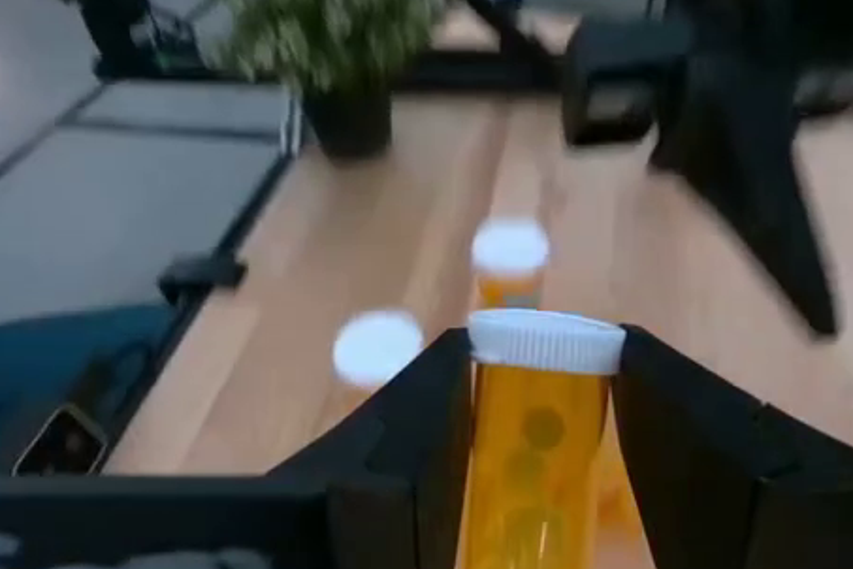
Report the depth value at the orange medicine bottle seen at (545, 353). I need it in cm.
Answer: 9.4 centimeters
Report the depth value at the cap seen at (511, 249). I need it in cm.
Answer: 35.6 centimeters
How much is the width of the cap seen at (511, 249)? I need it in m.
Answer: 0.044 meters
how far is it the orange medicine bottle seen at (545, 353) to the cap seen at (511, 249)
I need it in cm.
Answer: 26.3 centimeters
